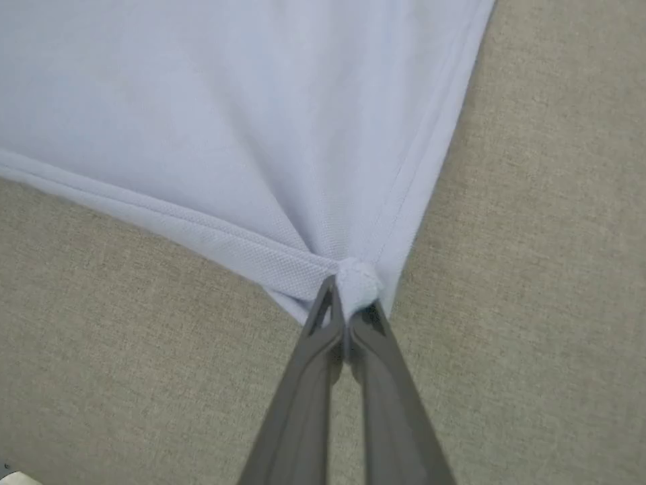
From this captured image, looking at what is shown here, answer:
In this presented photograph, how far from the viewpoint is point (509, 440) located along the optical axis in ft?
0.469

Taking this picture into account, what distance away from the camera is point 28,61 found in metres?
0.200

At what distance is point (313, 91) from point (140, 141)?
0.095 meters

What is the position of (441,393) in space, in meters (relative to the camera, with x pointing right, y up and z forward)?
(0.054, -0.070, 0.150)

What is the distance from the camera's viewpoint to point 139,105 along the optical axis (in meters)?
0.186

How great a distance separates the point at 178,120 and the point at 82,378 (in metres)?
0.138

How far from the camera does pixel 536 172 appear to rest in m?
0.170

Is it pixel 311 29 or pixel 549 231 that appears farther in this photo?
pixel 311 29

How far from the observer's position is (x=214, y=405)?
0.160 metres

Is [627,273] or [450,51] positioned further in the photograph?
[450,51]

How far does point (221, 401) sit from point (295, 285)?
0.074 m

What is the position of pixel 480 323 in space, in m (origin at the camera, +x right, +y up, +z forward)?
(0.075, -0.039, 0.154)

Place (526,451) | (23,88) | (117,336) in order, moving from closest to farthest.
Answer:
(526,451) → (117,336) → (23,88)

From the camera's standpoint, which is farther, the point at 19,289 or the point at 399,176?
the point at 19,289

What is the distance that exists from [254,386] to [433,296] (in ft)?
0.313

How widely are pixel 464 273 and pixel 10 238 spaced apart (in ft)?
0.786

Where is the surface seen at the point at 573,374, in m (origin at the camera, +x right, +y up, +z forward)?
(0.117, -0.062, 0.145)

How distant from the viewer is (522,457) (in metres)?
0.141

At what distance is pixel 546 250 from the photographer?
15.9 centimetres

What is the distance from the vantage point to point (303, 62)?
18.2cm

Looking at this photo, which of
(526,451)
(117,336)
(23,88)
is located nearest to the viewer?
(526,451)

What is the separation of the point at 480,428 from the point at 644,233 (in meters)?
0.132

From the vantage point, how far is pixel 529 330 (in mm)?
151
